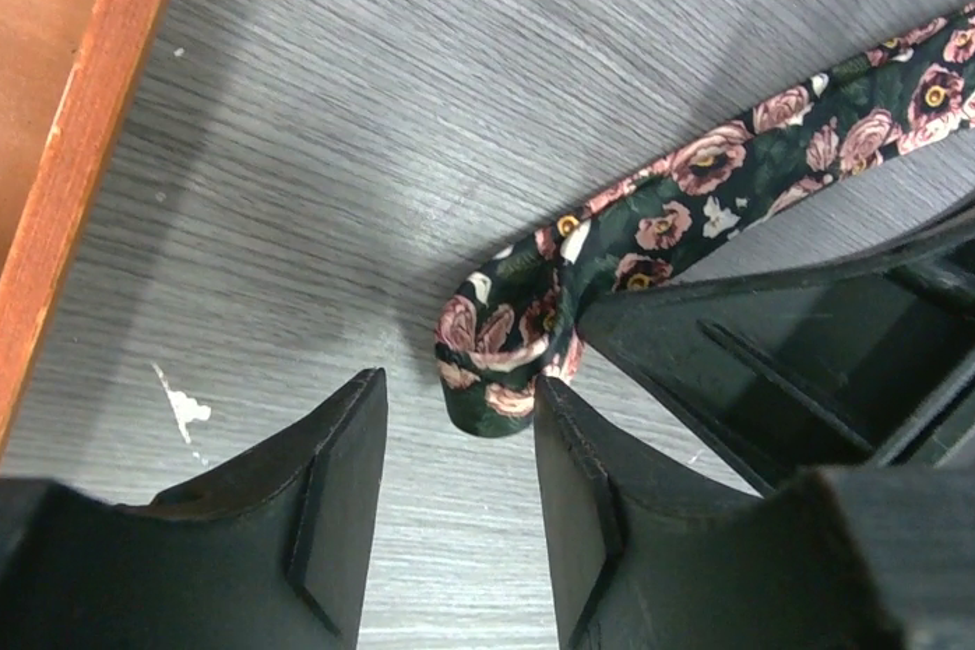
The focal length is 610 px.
The fabric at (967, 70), left of the hand or right of it?
Should be right.
How far does the TCP still need to travel forward to reach the level of the fabric?
That'd be 119mm.
